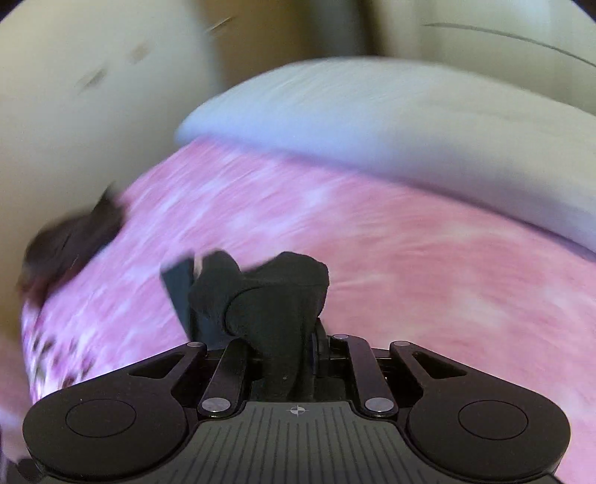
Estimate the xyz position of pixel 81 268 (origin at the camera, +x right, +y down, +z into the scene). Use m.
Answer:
(-0.489, 0.019, 0.479)

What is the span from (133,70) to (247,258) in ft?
5.227

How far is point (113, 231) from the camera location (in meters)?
0.536

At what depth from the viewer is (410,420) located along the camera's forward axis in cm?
5.1

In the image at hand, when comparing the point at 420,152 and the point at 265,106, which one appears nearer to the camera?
the point at 420,152

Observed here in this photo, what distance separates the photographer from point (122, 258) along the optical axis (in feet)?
1.495

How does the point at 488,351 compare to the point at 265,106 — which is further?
the point at 265,106

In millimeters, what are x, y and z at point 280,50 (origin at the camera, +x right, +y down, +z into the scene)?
(-156, -1573, 1660)

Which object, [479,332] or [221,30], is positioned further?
[221,30]

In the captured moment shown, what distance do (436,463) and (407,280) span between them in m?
0.269

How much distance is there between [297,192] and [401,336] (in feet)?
0.964

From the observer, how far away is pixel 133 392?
0.056m

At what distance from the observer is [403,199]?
384mm

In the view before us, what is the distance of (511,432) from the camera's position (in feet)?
0.132

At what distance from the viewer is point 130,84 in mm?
1140

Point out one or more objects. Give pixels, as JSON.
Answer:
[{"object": "pale pillow", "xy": [390, 123]}]

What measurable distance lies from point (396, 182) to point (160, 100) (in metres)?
1.596

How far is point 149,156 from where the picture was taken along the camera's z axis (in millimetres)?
1439
